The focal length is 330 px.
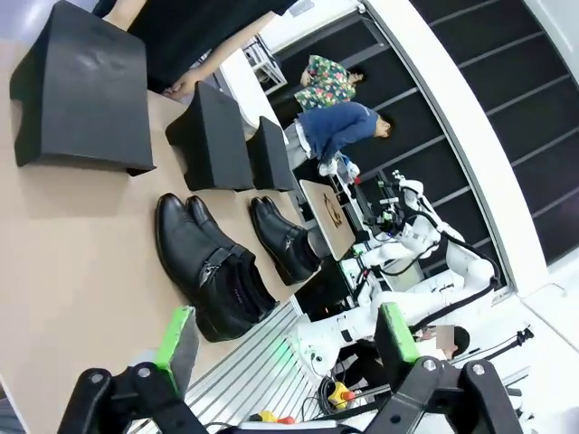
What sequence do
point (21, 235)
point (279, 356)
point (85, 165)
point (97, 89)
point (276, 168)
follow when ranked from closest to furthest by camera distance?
1. point (21, 235)
2. point (97, 89)
3. point (85, 165)
4. point (279, 356)
5. point (276, 168)

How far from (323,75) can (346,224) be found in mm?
1484

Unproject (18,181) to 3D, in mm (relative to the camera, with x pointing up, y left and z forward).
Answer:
(50, 332, 302)

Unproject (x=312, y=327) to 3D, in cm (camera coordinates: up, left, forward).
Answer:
(-37.6, -8.3, 112.5)

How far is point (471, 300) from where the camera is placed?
0.93 meters

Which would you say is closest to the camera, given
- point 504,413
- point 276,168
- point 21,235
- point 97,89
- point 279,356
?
point 504,413

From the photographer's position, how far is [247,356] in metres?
0.83

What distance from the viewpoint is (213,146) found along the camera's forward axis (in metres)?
0.68

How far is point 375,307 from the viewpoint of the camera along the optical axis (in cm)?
105.2

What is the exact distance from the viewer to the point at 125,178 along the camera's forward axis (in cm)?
50.2

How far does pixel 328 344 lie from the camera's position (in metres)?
1.08

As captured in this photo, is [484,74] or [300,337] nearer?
[300,337]

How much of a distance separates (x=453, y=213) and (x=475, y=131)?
129.4cm

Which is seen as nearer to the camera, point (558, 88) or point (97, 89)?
point (97, 89)

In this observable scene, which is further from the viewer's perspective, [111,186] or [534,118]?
[534,118]

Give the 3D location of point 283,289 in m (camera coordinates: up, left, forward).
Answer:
(-0.184, 0.015, 0.879)

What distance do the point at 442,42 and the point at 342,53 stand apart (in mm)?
1610

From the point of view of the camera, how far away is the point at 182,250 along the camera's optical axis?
503mm

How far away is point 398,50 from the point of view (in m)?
4.36

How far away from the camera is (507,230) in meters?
4.14

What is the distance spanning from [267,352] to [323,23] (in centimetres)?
518.6

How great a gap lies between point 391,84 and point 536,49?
2534mm

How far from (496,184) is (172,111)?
4738 mm
